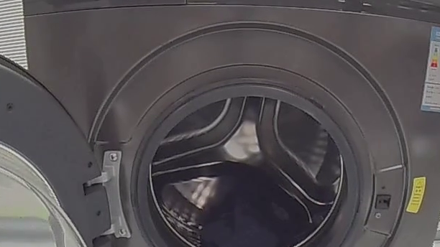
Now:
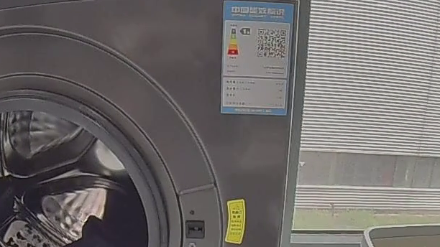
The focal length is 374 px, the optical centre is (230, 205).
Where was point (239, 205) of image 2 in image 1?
[421, 182]
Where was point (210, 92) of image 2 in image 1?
[415, 92]
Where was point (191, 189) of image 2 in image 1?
[385, 168]
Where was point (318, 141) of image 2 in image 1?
hidden
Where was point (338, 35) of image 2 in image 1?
hidden
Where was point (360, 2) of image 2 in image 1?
hidden
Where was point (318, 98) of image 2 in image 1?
hidden
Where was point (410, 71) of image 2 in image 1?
out of view
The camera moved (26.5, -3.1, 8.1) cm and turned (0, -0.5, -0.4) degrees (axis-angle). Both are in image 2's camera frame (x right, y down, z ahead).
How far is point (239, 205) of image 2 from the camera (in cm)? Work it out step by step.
Same point in image 1: (421, 182)
Lens distortion: too large to triangulate
Depth by eye ≈ 41.2 cm
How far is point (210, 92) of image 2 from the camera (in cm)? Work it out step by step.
Same point in image 1: (415, 92)
Lens distortion: too large to triangulate
Depth by eye ≈ 36.3 cm
